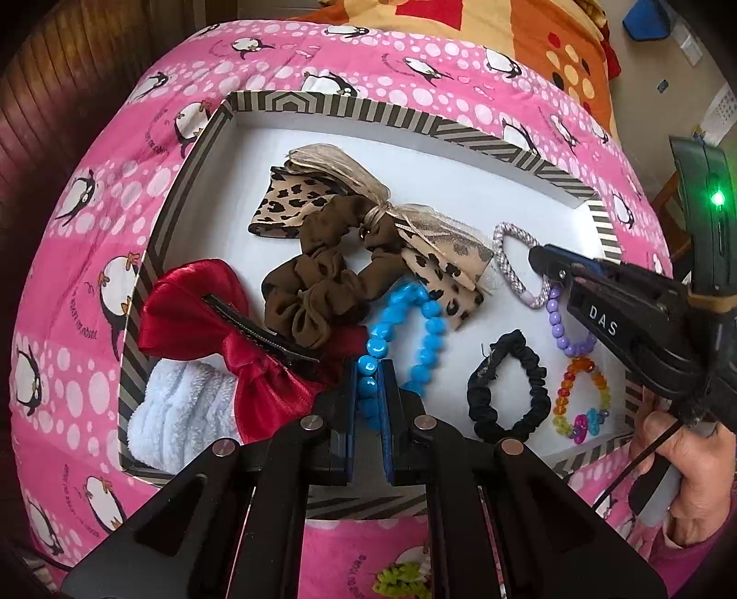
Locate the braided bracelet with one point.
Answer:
(511, 258)

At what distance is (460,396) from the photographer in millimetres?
143

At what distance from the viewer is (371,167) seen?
0.176 m

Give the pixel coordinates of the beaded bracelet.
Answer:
(415,332)

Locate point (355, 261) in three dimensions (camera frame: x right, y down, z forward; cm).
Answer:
(-0.5, -2.2, 15.3)

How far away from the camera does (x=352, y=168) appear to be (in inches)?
5.27

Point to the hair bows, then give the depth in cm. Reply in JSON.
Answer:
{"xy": [295, 203], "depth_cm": 15.3}

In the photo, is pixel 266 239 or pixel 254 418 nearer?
pixel 254 418

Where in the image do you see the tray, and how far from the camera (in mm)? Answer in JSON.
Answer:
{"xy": [194, 152], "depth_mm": 119}

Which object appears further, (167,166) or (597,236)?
(597,236)

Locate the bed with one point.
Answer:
[92,194]

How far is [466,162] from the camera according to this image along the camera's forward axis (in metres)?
0.196

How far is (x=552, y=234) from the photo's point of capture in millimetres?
199

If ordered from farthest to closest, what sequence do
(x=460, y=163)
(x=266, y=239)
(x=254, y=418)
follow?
(x=460, y=163) → (x=266, y=239) → (x=254, y=418)

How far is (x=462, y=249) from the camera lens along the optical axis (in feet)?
0.423

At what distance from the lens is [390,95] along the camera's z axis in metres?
0.202

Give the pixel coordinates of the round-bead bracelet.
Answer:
(559, 333)

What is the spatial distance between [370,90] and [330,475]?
26.9cm

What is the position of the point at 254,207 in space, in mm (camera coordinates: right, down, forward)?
(-65, -56, 152)

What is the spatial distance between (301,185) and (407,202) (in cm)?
6.8

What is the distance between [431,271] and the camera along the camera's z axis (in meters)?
0.143

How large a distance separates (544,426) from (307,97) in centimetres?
26.7

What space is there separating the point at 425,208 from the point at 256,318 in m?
0.101
